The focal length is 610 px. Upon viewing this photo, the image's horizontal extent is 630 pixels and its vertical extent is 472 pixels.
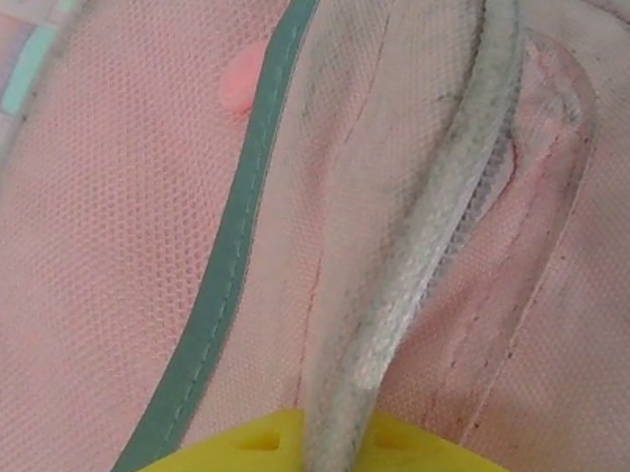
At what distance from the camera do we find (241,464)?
7.3 cm

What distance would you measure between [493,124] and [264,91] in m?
0.056

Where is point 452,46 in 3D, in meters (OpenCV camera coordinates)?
(0.020, -0.027, 0.089)

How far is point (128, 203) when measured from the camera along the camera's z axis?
0.434 ft

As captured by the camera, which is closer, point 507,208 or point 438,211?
point 438,211

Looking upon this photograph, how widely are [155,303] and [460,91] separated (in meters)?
0.076

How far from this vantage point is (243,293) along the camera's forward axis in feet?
0.383

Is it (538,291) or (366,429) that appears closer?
(366,429)

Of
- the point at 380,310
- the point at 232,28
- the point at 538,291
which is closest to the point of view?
the point at 380,310

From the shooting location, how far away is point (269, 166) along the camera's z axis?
118 mm

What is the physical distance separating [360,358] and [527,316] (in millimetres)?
40

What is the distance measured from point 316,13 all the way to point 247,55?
1.8 centimetres

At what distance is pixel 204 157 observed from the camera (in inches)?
5.08

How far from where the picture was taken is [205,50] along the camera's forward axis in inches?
5.22

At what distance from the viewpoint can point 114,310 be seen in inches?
5.08

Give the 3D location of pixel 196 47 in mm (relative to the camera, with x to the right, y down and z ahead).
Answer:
(-26, -41, 133)

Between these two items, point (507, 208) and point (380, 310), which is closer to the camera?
point (380, 310)

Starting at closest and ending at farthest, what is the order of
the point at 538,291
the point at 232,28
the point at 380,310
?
the point at 380,310, the point at 538,291, the point at 232,28

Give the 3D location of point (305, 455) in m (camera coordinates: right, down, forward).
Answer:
(-0.001, 0.027, 0.075)

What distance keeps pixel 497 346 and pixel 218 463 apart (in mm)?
52

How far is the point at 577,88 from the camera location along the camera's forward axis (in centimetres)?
10.9

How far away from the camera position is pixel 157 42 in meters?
0.137
